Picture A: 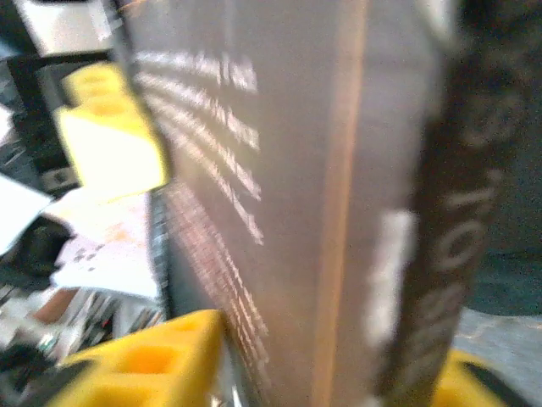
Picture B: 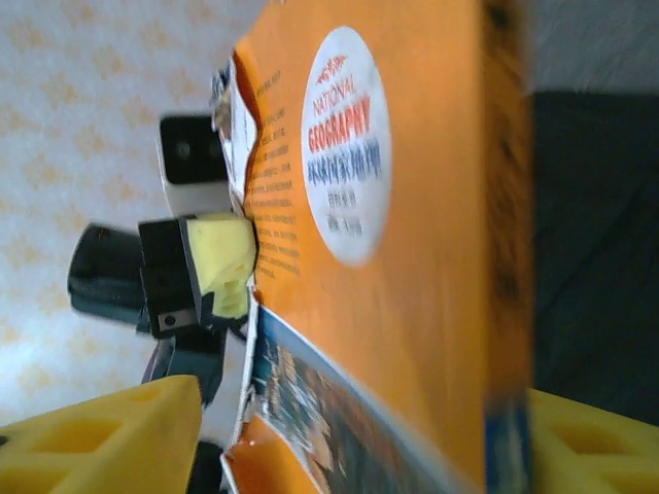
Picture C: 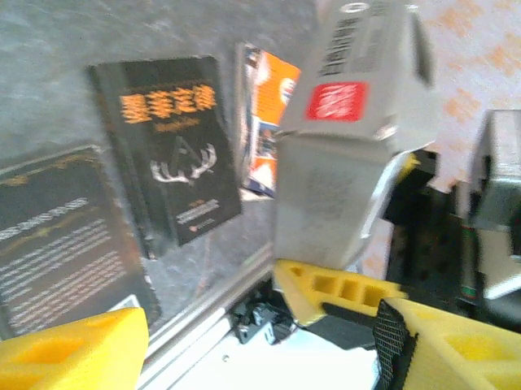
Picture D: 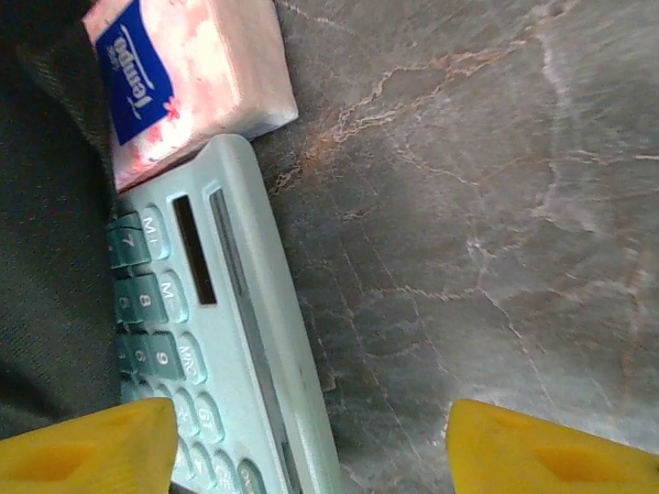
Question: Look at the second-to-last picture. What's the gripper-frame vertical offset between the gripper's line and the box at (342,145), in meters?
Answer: up: 0.046

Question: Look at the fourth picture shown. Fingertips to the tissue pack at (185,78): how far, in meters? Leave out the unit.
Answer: 0.089

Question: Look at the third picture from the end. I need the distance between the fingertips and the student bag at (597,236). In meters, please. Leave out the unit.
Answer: 0.336

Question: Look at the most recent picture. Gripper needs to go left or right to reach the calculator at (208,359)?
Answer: left

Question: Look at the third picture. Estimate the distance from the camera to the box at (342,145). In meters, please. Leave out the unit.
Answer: 0.089

